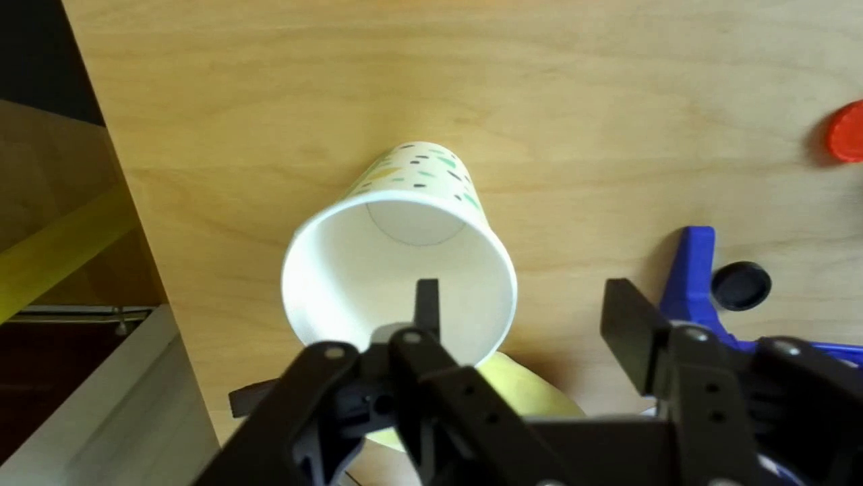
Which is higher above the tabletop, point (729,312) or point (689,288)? point (689,288)
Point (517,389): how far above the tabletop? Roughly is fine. 38 mm
